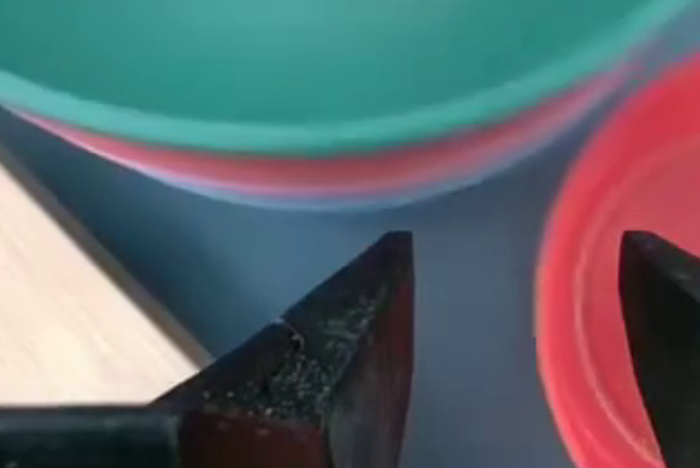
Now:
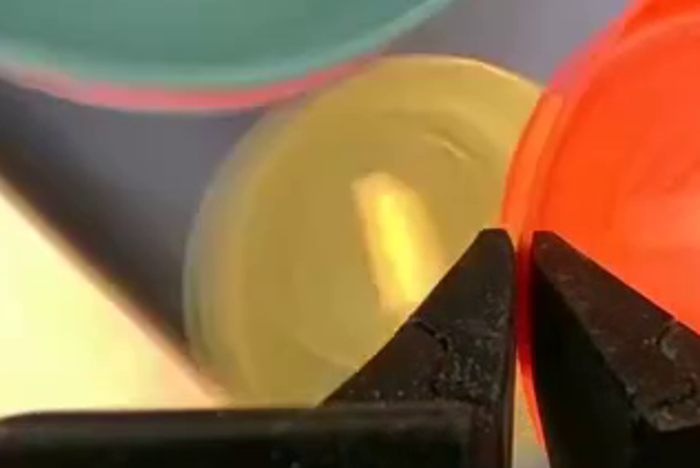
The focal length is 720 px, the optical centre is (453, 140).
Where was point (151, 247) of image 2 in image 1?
hidden
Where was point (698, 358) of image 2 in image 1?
on the gripper
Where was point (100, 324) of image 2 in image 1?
out of view
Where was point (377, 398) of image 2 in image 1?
on the gripper
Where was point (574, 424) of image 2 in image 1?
on the gripper
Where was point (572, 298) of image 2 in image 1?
on the gripper
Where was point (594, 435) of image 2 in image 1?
on the gripper
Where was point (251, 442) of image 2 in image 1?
on the gripper
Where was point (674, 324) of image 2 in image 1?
on the gripper
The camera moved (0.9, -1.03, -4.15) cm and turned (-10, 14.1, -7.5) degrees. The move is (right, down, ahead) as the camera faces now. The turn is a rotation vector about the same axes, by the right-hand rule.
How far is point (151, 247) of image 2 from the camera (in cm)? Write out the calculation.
Same point in image 1: hidden, so can't triangulate
Depth ≈ 22.2 cm
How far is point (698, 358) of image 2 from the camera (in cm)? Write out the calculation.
Same point in image 1: it moves with the camera, so can't triangulate
Depth ≈ 6.7 cm
